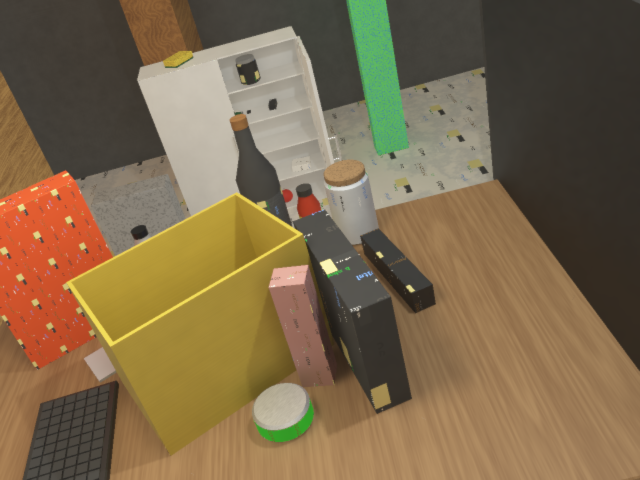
Let me know the depth of the box near <303, 325>. I need it in centimeters. Leave out the unit. Answer: 90.5
depth of the spot at <173, 405>
I need it in centimeters. Leave out the unit. Answer: 89.8
How far is the jar near <350, 199> from where the picture was taken? I need it in centimeters. Leave out the unit. Answer: 119.2
Who's closer to the camera, the spot at <11, 136> or the spot at <235, 252>? Answer: spot at <235, 252>
the depth at the spot at <149, 294>? I need it in centimeters. Leave out the unit. Answer: 103.8
How far off is the spot at <77, 191> from whoever took this picture? I need it in centimeters. Leave out the unit. Answer: 107.8
